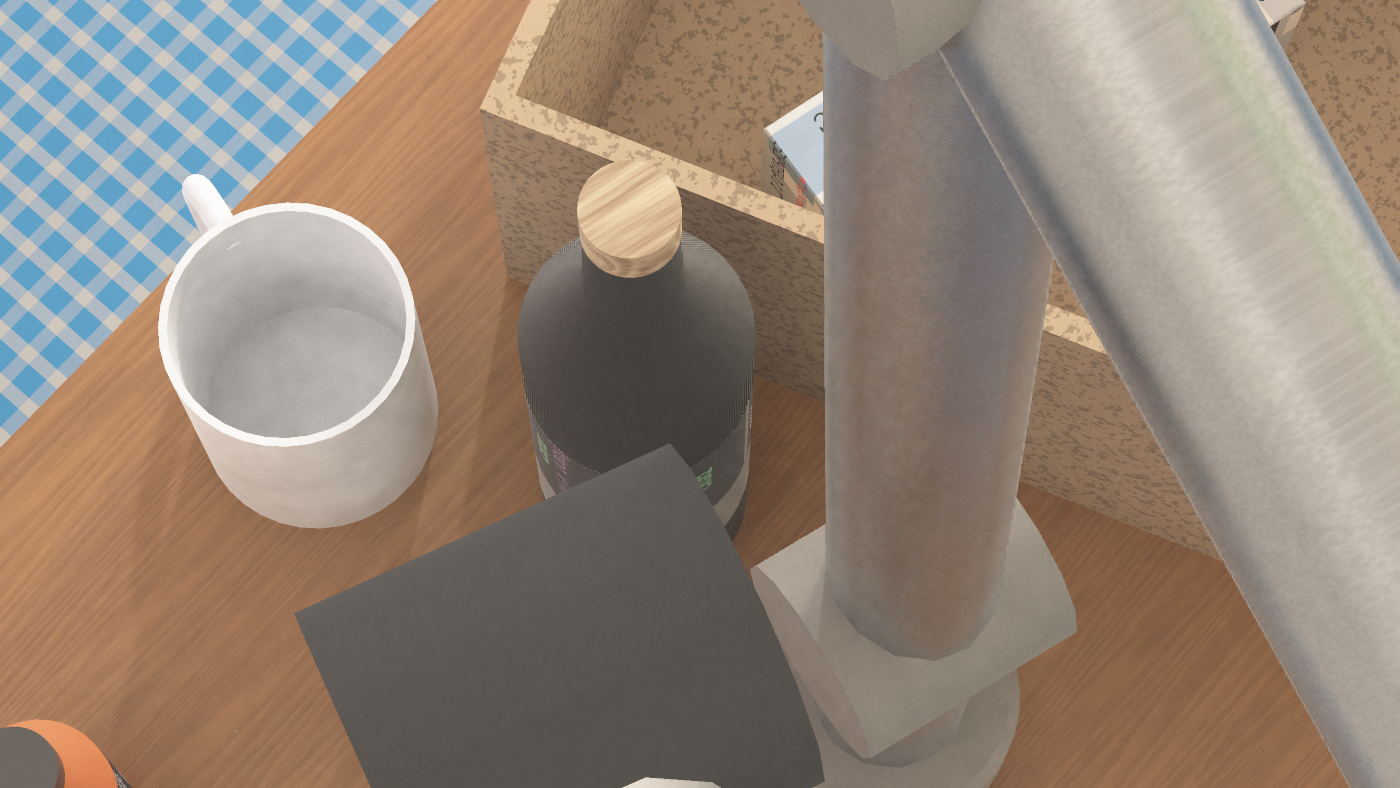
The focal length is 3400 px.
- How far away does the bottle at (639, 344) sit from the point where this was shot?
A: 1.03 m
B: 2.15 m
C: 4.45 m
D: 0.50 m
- A
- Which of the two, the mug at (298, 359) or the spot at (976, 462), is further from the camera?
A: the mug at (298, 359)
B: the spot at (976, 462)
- A
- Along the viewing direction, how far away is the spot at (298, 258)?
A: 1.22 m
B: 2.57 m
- A
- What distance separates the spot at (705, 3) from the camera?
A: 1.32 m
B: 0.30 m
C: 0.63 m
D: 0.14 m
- A
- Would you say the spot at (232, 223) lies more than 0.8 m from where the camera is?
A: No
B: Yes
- B
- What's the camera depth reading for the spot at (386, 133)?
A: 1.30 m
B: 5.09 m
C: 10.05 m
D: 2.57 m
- A
